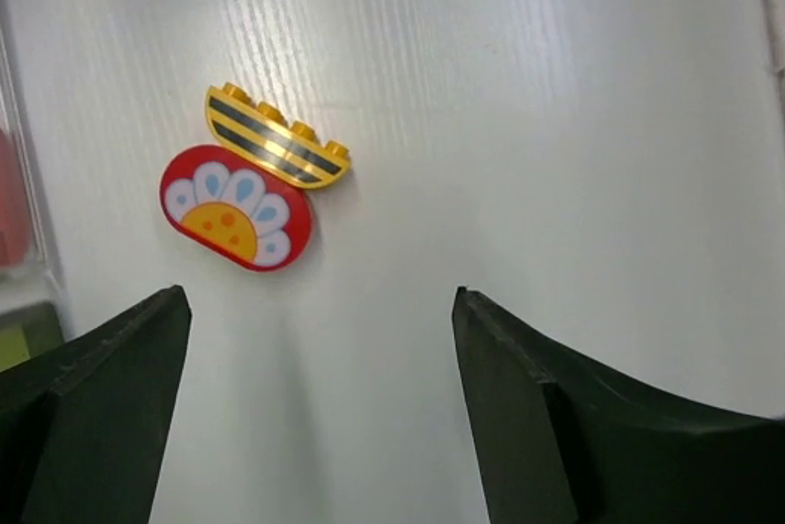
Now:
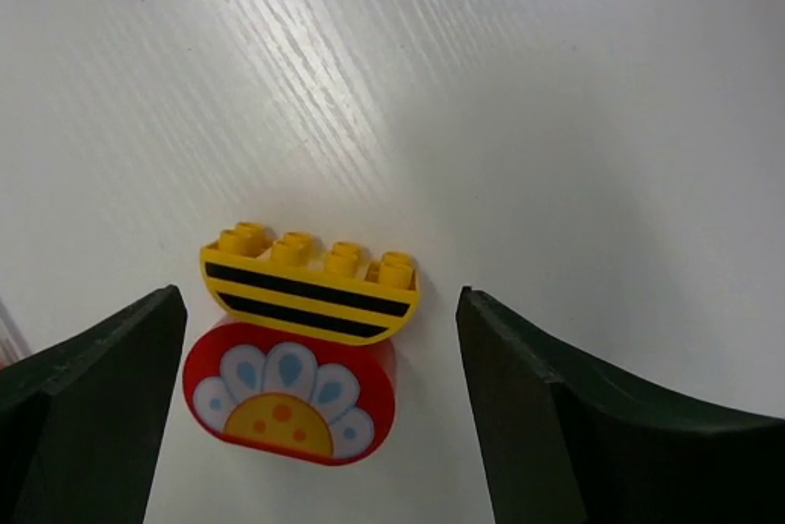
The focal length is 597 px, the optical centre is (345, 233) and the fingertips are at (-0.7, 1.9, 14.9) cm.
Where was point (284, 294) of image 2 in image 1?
[258, 135]
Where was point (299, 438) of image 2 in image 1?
[234, 242]
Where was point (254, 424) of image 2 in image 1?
[204, 223]
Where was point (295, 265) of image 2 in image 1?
[272, 118]
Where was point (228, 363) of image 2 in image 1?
[201, 173]
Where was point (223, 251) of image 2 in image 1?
[225, 93]
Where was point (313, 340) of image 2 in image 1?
[267, 174]
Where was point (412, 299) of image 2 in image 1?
[343, 165]
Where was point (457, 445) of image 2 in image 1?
[341, 282]
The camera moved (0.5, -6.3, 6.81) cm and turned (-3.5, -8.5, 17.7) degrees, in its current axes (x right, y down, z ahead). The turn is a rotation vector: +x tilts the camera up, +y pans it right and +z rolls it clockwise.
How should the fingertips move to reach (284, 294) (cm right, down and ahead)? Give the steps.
Match in image 1: (258, 135)
Lens distortion: small
Corrected for the turn = (258, 135) rotated by (3.5, 8.5, -17.7) degrees = (314, 117)
Parallax in y = 117 - 294 = -177 px
Pixels from centre = 117 - 233 = -116 px
Depth = (focal length * move down - pixels from centre * move ahead) / parallax = (597 * (-6.3) - (-116) * 6.81) / (-177) = (-3761.1 - (-789.96)) / (-177) = -2971.14 / (-177) = 16.8 cm
Right of the camera = (x - centre x) * depth / focal length = (284 - 345) * 16.8 / 597 = -1.7 cm
Down from the camera = (y - centre y) * depth / focal length = (294 - 233) * 16.8 / 597 = 1.7 cm
Offset = (right, down, depth) - fingertips = (-1.7, 1.7, 16.8) - (-0.7, 1.9, 14.9) = (-1.0, -0.2, 1.9) cm
Between the fingers? maybe
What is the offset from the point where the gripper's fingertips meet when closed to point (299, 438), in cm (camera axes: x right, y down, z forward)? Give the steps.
Match in image 1: (234, 242)
Lens distortion: small
Corrected for the turn = (234, 242) rotated by (3.5, 8.5, -17.7) degrees = (325, 226)
Parallax in y = 226 - 438 = -212 px
Pixels from centre = 226 - 233 = -7 px
Depth = (focal length * move down - pixels from centre * move ahead) / parallax = (597 * (-6.3) - (-7) * 6.81) / (-212) = (-3761.1 - (-47.67)) / (-212) = -3713.43 / (-212) = 17.5 cm
Right of the camera = (x - centre x) * depth / focal length = (299 - 345) * 17.5 / 597 = -1.3 cm
Down from the camera = (y - centre y) * depth / focal length = (438 - 233) * 17.5 / 597 = 6.0 cm
Offset = (right, down, depth) - fingertips = (-1.3, 6.0, 17.5) - (-0.7, 1.9, 14.9) = (-0.6, 4.1, 2.6) cm
Between the fingers? no
